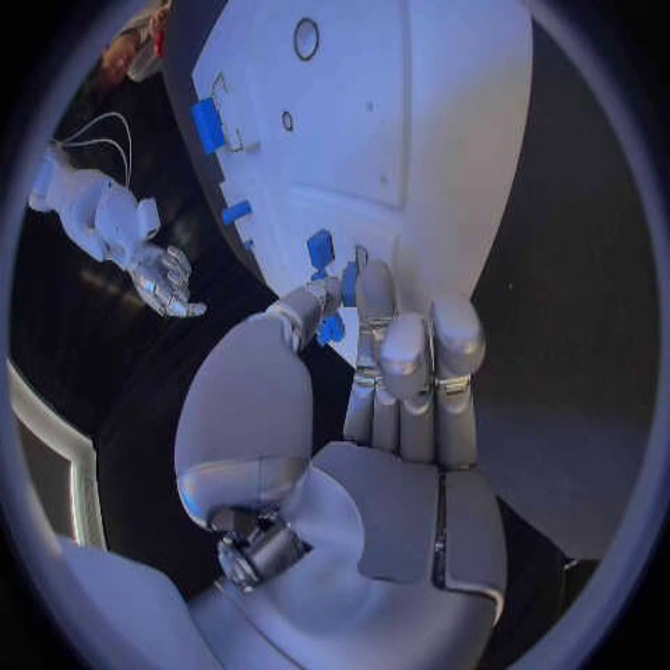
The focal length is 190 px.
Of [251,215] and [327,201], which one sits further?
[251,215]

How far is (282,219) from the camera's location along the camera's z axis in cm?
18.4

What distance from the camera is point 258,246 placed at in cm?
30.1

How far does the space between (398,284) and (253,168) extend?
0.186 metres

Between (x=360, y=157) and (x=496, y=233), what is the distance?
7.3 centimetres

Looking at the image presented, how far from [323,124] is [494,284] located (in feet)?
0.384

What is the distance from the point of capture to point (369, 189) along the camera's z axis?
3.63 inches

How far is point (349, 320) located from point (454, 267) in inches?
5.48

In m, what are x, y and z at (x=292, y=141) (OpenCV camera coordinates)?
(-0.032, -0.112, 0.107)

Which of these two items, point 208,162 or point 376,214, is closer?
point 376,214

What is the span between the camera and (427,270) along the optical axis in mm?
100

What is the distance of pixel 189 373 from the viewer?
73.8 centimetres

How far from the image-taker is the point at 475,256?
7.5cm

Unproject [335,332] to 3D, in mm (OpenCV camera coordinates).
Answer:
(-1, -3, 239)

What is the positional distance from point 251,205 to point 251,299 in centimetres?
71.1

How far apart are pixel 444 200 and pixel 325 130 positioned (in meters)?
0.073

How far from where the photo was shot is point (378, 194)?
9.0 cm

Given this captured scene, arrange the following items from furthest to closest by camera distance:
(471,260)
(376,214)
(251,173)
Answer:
(251,173), (376,214), (471,260)

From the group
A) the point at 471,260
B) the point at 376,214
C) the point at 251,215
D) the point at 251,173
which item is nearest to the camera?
the point at 471,260

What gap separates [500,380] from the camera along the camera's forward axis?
0.337 ft

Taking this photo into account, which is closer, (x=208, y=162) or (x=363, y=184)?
(x=363, y=184)

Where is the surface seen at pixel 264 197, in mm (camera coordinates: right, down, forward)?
(-81, -125, 184)

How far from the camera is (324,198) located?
0.122 meters
